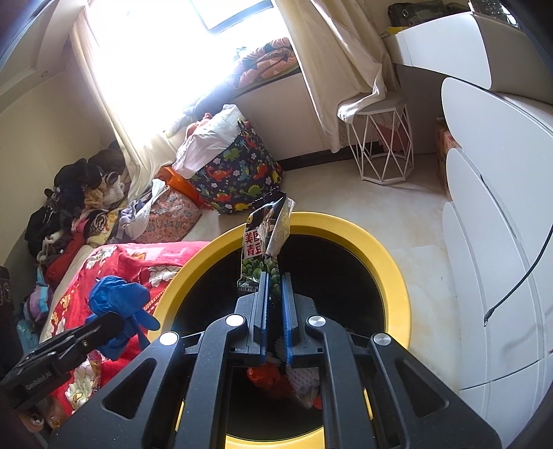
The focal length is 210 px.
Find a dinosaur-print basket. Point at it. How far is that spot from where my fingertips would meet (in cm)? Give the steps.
Where the fingertips would meet: pixel (276, 285), depth ≈ 12.9 cm
Dinosaur-print basket: pixel (244, 172), depth ≈ 114.1 cm
Ahead = object depth − fingertip depth = 114.1 − 12.9 = 101.2 cm
Right of the fingertips ≈ -16.8 cm
Down from the fingertips ≈ -33.9 cm
Total distance = √(ahead² + right² + down²) = √(101.2² + (-16.8)² + (-33.9)²) = 108.0 cm
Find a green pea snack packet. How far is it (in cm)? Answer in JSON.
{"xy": [268, 225], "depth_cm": 13.6}
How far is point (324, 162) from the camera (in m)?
1.370
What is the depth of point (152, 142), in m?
1.495
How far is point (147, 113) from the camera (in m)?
1.384
